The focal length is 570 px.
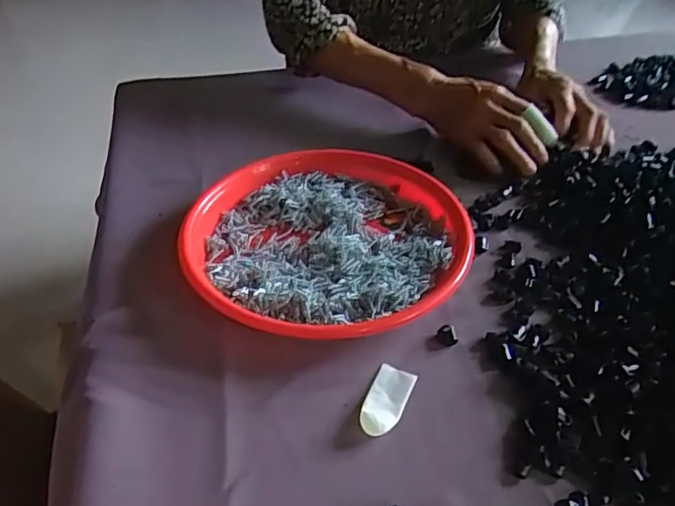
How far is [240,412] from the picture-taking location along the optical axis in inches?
14.81

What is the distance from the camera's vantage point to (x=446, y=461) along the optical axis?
347 millimetres

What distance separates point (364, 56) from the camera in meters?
0.63

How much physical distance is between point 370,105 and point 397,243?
24.7cm

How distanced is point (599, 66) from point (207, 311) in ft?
2.05

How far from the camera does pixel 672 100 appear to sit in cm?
67.0

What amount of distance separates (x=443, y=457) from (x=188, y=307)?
220mm

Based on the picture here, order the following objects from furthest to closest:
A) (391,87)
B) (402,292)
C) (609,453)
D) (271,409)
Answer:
1. (391,87)
2. (402,292)
3. (271,409)
4. (609,453)

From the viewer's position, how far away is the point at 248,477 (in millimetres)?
343

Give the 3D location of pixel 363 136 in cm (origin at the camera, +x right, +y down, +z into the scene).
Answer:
(3.0, -13.6, 66.8)

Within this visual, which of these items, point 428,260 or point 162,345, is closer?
point 162,345

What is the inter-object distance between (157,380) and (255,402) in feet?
0.23

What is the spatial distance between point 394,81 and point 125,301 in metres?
0.39

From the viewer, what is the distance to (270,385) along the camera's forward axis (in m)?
0.39

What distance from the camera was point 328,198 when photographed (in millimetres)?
529

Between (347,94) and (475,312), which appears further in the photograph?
(347,94)

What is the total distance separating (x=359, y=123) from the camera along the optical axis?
26.63 inches

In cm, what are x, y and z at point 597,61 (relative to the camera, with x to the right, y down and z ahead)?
(34.7, -25.6, 76.3)

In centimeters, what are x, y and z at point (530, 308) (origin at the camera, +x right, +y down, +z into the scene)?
(14.8, 4.3, 43.6)

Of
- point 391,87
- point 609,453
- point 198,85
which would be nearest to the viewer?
point 609,453

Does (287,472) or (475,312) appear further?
(475,312)

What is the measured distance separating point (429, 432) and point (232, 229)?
25.2cm

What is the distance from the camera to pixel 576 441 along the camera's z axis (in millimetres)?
347
